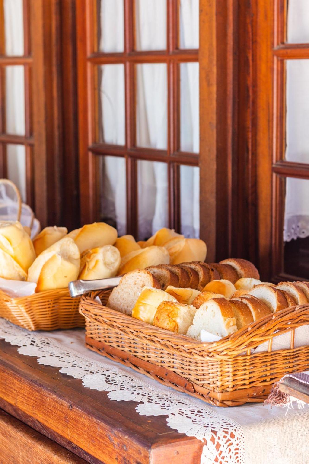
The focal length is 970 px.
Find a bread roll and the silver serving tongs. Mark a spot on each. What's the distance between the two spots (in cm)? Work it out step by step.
Bread roll: at (55, 265), depth ≈ 192.5 cm
Silver serving tongs: at (92, 285), depth ≈ 185.2 cm
Offset across the image ≈ 8.4 cm
Depth offset = 192.5 - 185.2 = 7.3 cm
Distance = √(offset across the image² + depth offset²) = √(8.4² + 7.3²) = 11.1 cm
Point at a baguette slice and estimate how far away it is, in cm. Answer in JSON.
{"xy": [131, 290], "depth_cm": 181.7}
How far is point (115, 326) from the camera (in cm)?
175.4
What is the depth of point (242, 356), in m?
1.570
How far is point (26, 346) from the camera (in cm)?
187.7
